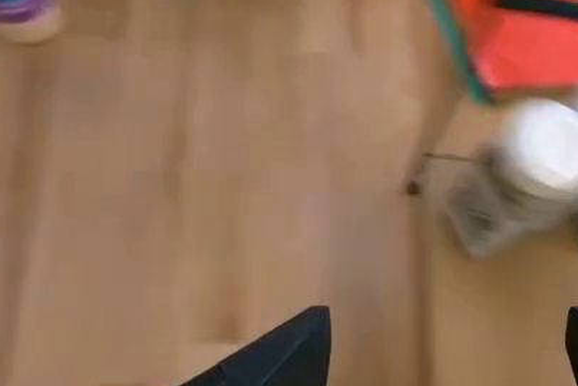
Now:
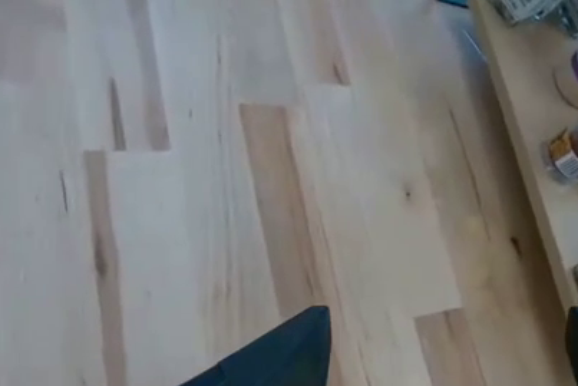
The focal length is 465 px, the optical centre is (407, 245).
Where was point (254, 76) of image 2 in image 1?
[122, 346]
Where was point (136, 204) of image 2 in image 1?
out of view
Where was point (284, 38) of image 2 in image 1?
[175, 288]
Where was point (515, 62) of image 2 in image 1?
[464, 315]
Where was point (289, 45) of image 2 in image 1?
[177, 296]
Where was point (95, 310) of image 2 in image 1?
out of view
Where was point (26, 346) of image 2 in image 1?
out of view
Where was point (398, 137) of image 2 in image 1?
out of view
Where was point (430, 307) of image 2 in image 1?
out of view
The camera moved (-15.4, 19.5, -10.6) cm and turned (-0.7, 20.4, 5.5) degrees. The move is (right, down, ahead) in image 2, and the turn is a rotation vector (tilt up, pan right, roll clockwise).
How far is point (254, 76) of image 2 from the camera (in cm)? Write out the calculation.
In image 1: (122, 346)
Lens distortion: small
Without the rotation = (122, 346) rotated by (0.7, -20.4, -5.5) degrees = (-166, 423)
Parallax in x = -166 - 254 = -420 px
Pixels from centre = -166 - 407 = -573 px
Depth = (focal length × move right - pixels from centre × move ahead) / parallax = (465 × (-15.4) - (-573) × (-10.6)) / (-420) = (-7161 - 6073.8) / (-420) = -13234.8 / (-420) = 31.5 cm
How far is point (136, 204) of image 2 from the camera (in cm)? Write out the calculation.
In image 1: out of view, so can't triangulate
Estimated depth ≈ 25.2 cm
